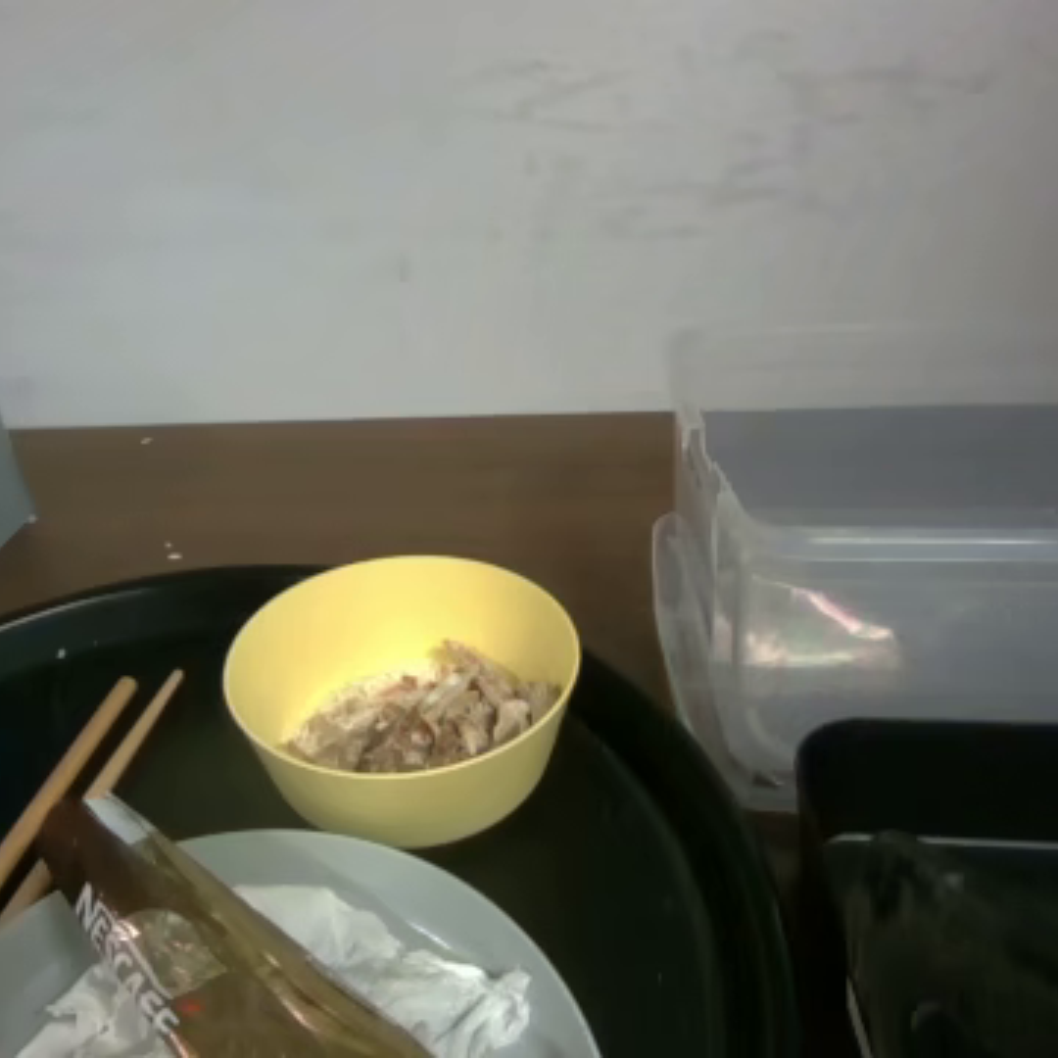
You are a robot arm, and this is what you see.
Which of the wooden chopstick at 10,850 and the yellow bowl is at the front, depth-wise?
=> The wooden chopstick is closer to the camera.
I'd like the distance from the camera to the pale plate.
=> I'd say 0.270 metres.
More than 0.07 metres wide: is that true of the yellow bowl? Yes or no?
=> yes
